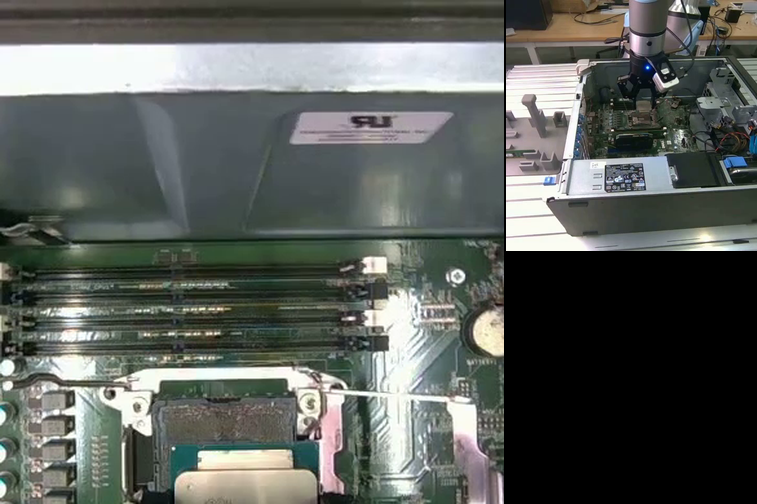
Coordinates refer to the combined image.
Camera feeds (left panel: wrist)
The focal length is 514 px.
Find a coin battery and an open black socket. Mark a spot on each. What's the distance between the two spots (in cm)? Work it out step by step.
Coin battery: at (491, 331), depth ≈ 21.1 cm
Open black socket: at (224, 424), depth ≈ 21.1 cm
Difference in the image plane ≈ 11.7 cm
Depth difference = 21.1 - 21.1 = 0.0 cm
Distance = √(difference in the image plane² + depth difference²) = √(11.7² + 0.0²) = 11.7 cm
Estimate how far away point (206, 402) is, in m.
0.211
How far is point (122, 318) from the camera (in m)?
0.214
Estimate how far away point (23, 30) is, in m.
0.066
